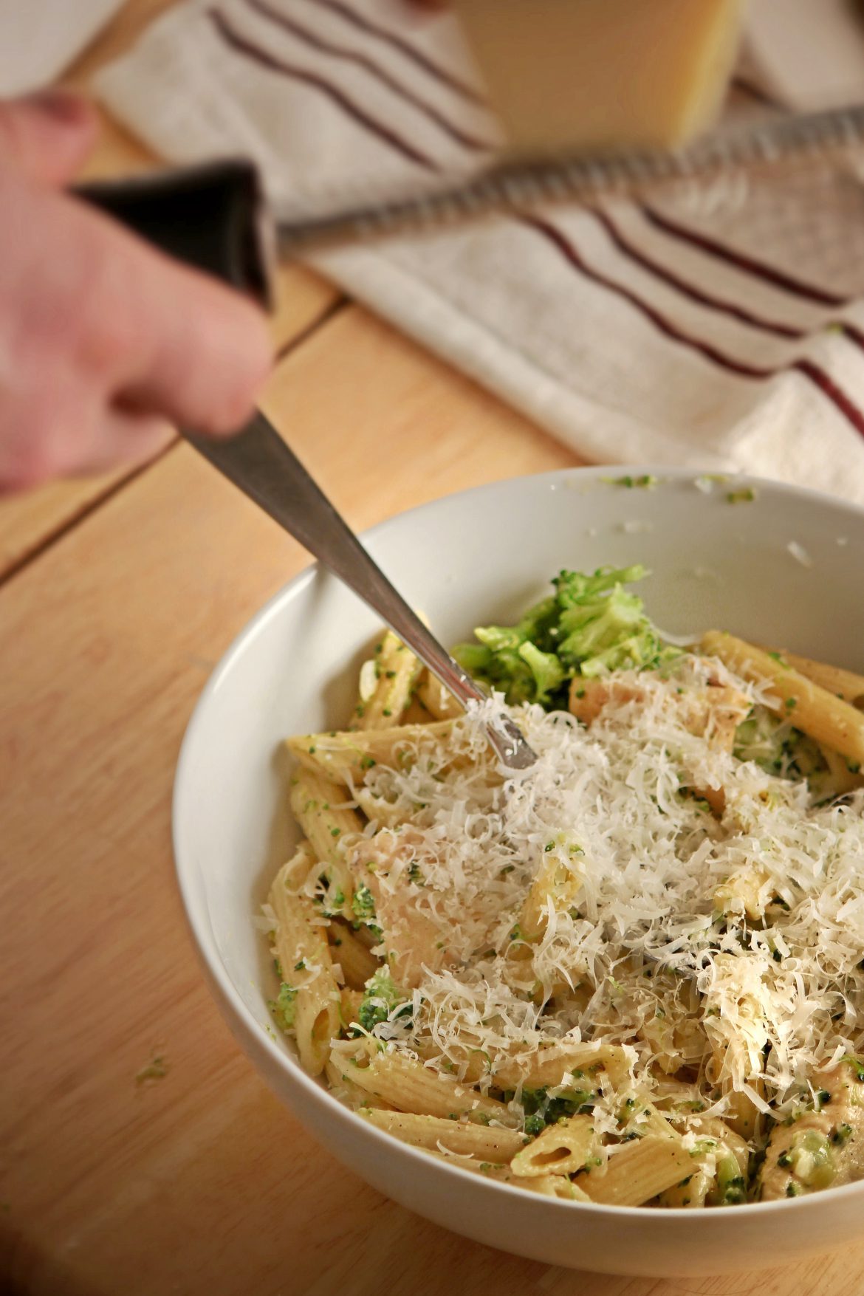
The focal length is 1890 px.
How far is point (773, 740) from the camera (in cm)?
41.3
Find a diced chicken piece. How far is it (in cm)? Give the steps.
Position in the image: (690, 707)
Opposite edges: (571, 684), (735, 732)
Apparent span = sqrt((735 - 571)^2 + (732 - 684)^2) = 171 px
Real span ≈ 3.6 cm
Depth = focal length * real span / apparent span = 1890 * 3.6 / 171 = 39.8 cm
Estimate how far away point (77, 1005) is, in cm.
40.0
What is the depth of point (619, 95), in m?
0.234
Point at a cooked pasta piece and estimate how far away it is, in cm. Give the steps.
Position in the image: (302, 966)
Opposite edges: (292, 859), (317, 1074)
Apparent span = sqrt((317 - 292)^2 + (1074 - 859)^2) = 216 px
Real span ≈ 4.3 cm
Depth = focal length * real span / apparent span = 1890 * 4.3 / 216 = 37.6 cm
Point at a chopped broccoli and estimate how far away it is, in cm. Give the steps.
Position in the image: (568, 639)
Opposite edges: (472, 673), (642, 611)
Apparent span = sqrt((642 - 472)^2 + (673 - 611)^2) = 181 px
Real span ≈ 4.0 cm
Depth = focal length * real span / apparent span = 1890 * 4.0 / 181 = 41.8 cm
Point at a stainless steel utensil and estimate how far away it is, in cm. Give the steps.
Position in the image: (342, 556)
Opposite edges: (192, 434), (532, 763)
Apparent span = sqrt((532 - 192)^2 + (763 - 434)^2) = 473 px
Real span ≈ 9.5 cm
Depth = focal length * real span / apparent span = 1890 * 9.5 / 473 = 38.0 cm
